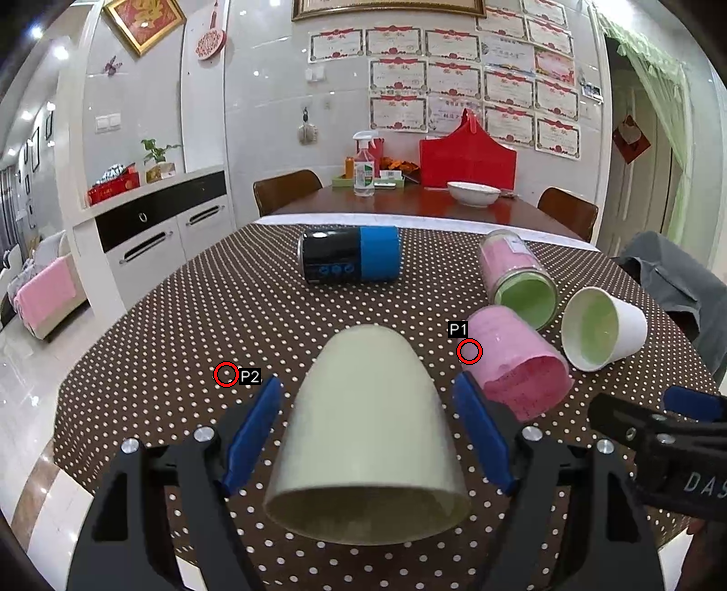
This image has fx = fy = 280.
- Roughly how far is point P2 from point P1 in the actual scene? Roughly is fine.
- Around 0.19 m.
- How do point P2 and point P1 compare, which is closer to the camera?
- Point P1.
